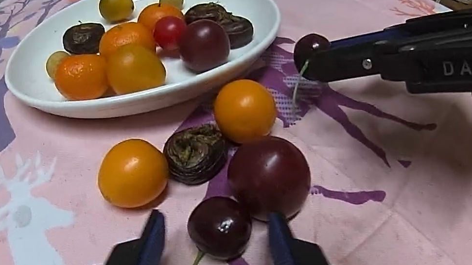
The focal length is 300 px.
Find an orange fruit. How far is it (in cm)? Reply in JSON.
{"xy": [245, 107], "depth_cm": 16.2}
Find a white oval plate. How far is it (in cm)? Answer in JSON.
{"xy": [29, 82], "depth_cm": 22.2}
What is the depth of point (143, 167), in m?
0.144
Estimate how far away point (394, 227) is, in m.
0.133
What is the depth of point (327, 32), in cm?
27.0
